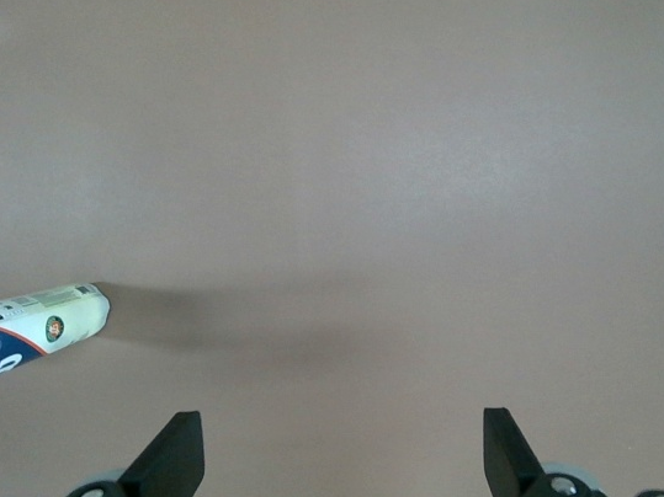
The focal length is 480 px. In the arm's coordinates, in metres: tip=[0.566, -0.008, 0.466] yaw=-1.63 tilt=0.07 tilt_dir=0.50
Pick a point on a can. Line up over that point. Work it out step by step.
Can: at (28, 327)
Spot straight below the gripper: (377, 271)
Offset right in the image ≈ -0.335 m
Offset up in the image ≈ -0.034 m
Image right, in the arm's axes = (cos(yaw), sin(yaw)) = (cos(-1.63), sin(-1.63)) = (-0.059, -0.998)
Image up, in the arm's axes = (-sin(yaw), cos(yaw)) = (0.998, -0.059)
Move = offset right · image right + offset up · image up = -0.335 · (-0.059, -0.998) + (-0.034) · (0.998, -0.059) = (-0.014, 0.336) m
New position = tip + move = (0.566, -0.008) + (-0.014, 0.336) = (0.552, 0.328) m
Length of the move = √((-0.014)² + 0.336²) = 0.336 m
Already lined up (within 0.02 m)? 0.336 ≥ 0.02, so no
